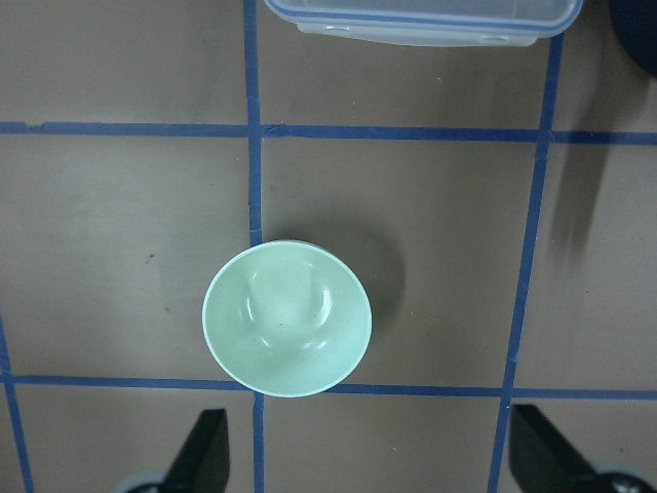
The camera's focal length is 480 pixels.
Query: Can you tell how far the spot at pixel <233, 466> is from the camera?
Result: ~486 mm
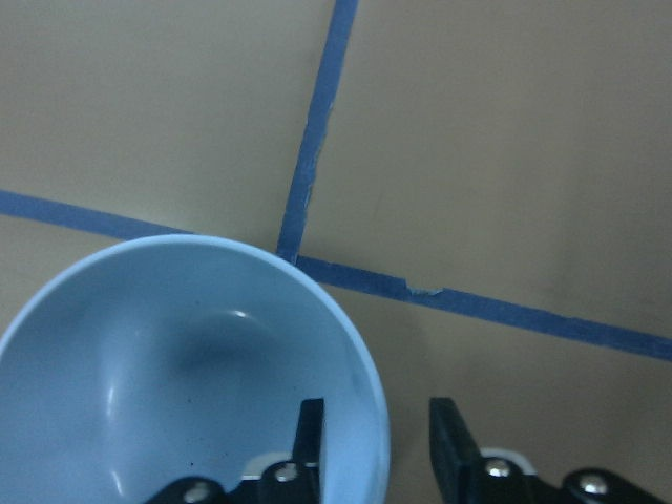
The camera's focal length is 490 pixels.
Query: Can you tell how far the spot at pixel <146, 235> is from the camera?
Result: ~237 mm
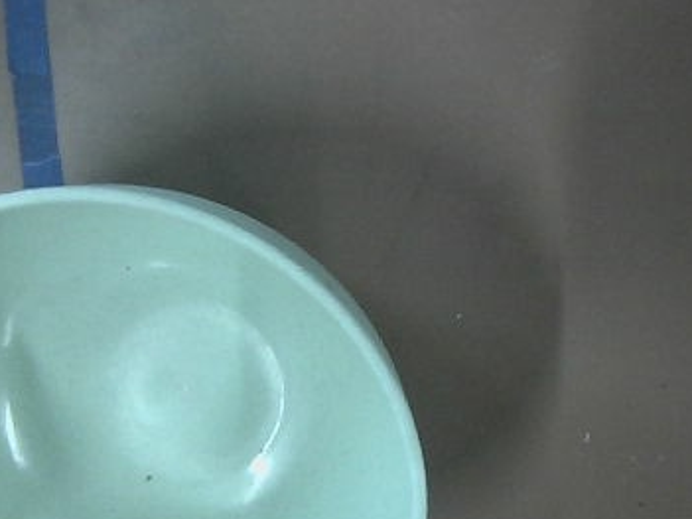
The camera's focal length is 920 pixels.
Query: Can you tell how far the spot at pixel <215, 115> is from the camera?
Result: ~228 mm
